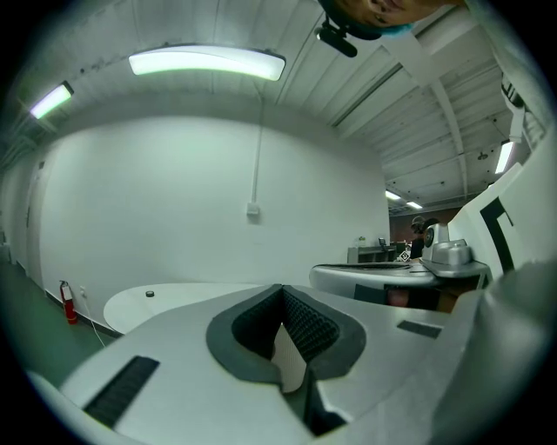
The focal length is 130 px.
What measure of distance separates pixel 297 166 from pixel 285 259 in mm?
878

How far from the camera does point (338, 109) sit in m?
1.21

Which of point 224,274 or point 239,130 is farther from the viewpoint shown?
point 239,130

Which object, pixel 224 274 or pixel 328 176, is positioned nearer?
pixel 224 274

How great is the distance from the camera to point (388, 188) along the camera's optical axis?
122.07 inches

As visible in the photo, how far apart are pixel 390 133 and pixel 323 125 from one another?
105.8 cm

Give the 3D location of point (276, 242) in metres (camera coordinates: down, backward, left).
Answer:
(0.165, -1.076, 0.033)

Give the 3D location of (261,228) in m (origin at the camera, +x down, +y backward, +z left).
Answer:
(0.048, -1.046, 0.151)

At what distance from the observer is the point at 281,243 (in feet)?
3.58

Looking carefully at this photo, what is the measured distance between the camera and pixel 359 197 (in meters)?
1.48

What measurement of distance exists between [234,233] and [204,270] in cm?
37.0

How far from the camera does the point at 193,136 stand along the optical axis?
90.5cm

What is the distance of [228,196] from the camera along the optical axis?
3.210ft

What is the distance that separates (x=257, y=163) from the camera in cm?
108.0

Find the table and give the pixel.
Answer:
(165,301)

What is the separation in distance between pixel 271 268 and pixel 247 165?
2.945 feet

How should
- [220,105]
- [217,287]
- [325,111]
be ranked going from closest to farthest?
1. [217,287]
2. [220,105]
3. [325,111]

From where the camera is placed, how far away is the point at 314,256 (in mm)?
1188
